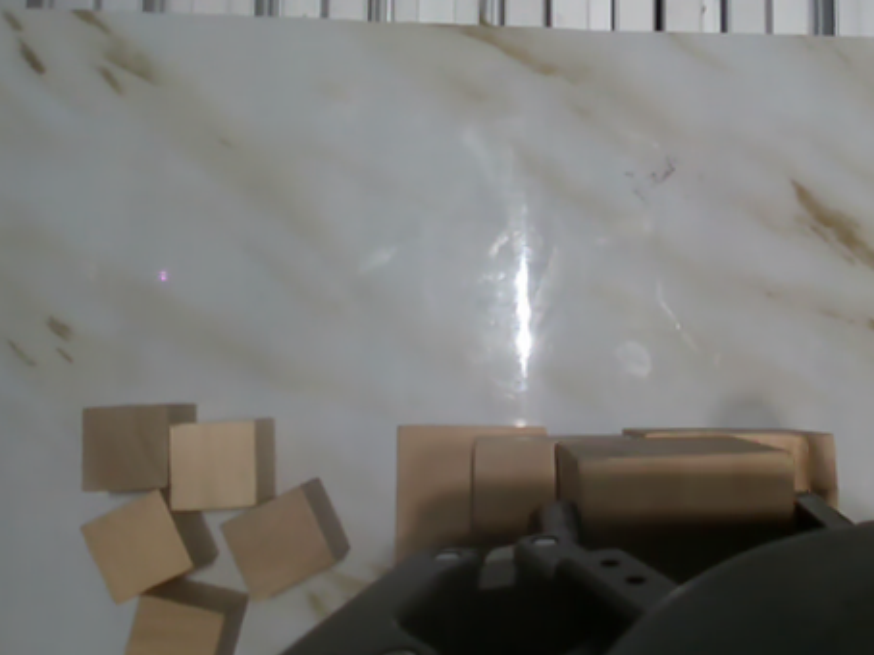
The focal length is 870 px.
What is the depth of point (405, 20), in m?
0.355
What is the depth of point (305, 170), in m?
0.345
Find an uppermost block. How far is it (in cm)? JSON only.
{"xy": [124, 428], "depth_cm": 30.3}
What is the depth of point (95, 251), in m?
0.337
